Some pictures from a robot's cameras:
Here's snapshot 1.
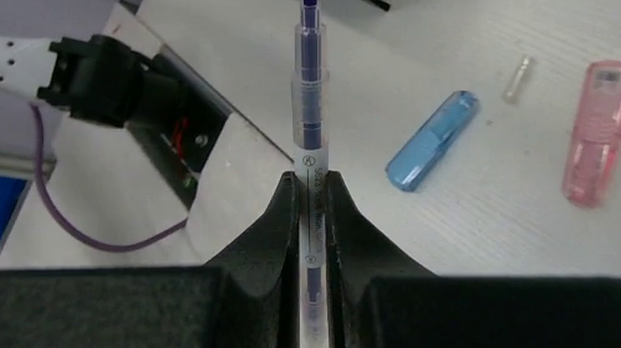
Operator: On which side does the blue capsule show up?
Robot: Right
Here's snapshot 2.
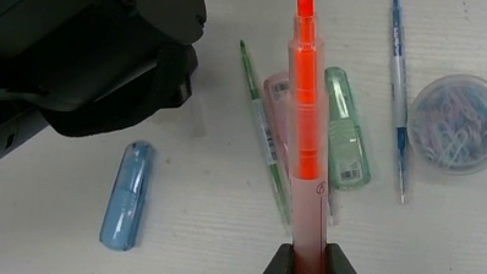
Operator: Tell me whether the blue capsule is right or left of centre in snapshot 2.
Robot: Left
